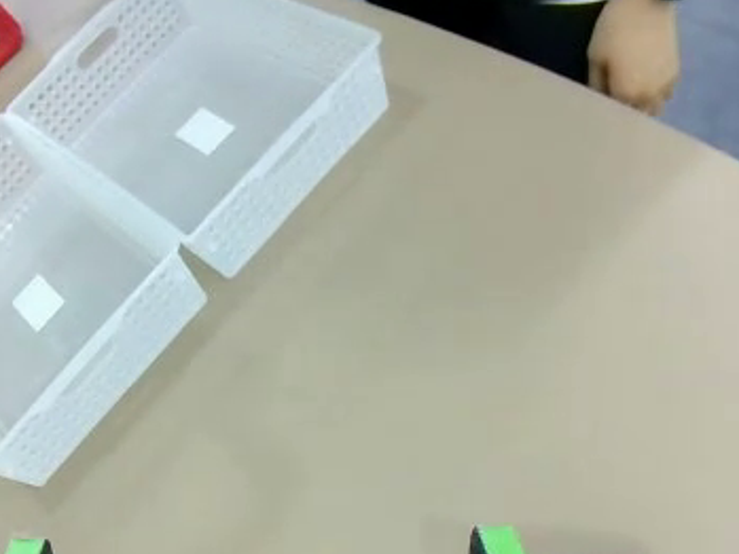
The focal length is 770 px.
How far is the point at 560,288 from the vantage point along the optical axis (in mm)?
496

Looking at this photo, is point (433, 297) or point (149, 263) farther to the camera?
point (149, 263)

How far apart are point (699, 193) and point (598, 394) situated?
0.164 metres

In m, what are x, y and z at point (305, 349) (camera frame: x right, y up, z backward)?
(-0.043, -0.050, -0.523)

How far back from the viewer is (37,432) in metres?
0.482

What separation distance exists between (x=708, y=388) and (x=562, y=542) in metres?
0.129

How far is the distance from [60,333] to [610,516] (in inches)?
17.17

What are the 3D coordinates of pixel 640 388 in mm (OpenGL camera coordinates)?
(167, -65, -450)

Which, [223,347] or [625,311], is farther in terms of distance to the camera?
[223,347]

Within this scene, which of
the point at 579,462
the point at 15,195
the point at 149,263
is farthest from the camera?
the point at 15,195

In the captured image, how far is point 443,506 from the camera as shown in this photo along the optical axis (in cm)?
44.5

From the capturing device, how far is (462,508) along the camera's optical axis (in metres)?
0.441

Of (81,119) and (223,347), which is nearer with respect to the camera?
(223,347)

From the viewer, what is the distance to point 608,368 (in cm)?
46.1

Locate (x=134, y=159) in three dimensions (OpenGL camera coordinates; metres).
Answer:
(-0.208, 0.108, -0.663)

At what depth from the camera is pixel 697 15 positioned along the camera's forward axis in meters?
1.768

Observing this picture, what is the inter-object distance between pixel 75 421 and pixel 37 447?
34mm

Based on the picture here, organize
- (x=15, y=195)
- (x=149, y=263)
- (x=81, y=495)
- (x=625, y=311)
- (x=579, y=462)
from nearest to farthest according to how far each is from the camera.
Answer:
(x=579, y=462), (x=625, y=311), (x=81, y=495), (x=149, y=263), (x=15, y=195)

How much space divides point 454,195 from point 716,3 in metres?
1.623

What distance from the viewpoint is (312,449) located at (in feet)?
1.590

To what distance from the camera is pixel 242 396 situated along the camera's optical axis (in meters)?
0.517

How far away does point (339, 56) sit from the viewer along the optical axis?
0.599m

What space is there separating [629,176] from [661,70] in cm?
18.2
